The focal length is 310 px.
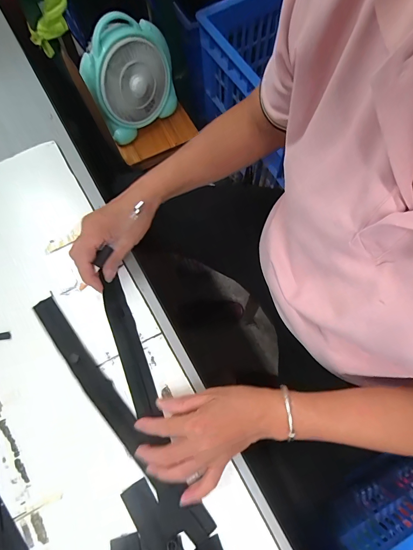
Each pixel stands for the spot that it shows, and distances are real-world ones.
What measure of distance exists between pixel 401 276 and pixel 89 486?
15.55 inches

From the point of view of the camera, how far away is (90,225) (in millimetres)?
393

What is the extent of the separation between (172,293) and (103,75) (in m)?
0.646

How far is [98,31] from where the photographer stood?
0.723 meters

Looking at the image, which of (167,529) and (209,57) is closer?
(167,529)

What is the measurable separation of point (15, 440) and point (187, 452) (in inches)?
8.48

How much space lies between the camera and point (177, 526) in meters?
0.330

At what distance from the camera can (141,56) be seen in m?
0.798

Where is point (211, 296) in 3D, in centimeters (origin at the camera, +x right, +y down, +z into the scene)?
(2.1, 8.8, 117.7)

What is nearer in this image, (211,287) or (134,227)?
(134,227)

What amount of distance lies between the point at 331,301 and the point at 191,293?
855 millimetres

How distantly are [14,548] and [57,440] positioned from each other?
0.114m

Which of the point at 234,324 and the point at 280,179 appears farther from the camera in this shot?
the point at 234,324

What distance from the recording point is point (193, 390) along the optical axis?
0.382 metres

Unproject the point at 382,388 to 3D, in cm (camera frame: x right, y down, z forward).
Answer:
(20.8, 13.5, 34.6)

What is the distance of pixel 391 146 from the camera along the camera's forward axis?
0.636ft

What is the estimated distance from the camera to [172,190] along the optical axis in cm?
43.7

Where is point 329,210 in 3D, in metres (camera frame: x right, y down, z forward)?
(0.113, -0.058, 0.287)

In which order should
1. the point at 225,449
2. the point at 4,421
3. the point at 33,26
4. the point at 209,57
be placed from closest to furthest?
the point at 225,449 < the point at 4,421 < the point at 33,26 < the point at 209,57

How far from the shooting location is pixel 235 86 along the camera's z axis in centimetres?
92.0

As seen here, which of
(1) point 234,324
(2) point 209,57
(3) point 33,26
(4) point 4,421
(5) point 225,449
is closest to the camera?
(5) point 225,449

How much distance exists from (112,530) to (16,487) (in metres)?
0.123

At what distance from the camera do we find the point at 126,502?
343 millimetres
